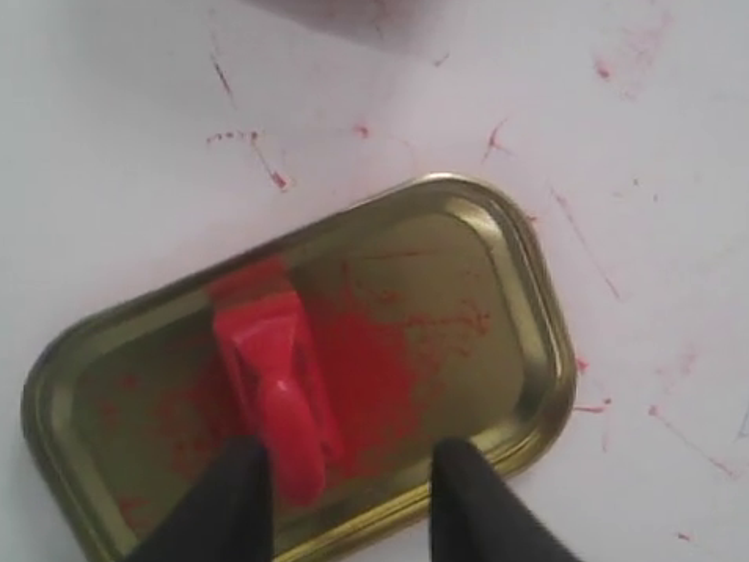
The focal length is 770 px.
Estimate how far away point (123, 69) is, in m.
0.187
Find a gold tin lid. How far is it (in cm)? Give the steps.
Position in the image: (423, 284)
Edges: (60, 503), (553, 295)
Span in the image = sqrt((553 - 60)**2 + (503 - 295)**2) = 535 px
Physical span ~ 14.2 cm
Depth = focal length * physical span / span in the image = 770 * 14.2 / 535 = 20.4 cm
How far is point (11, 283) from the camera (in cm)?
19.1
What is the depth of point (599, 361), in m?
0.226
